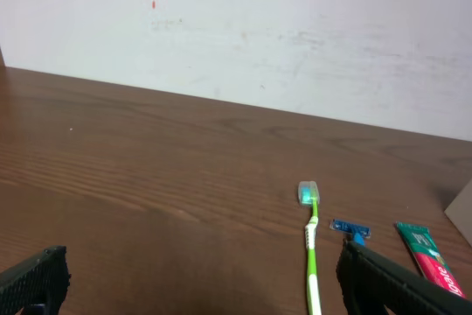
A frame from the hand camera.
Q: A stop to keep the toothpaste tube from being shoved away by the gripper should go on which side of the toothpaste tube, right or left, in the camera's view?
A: right
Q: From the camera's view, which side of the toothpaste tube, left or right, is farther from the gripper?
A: right
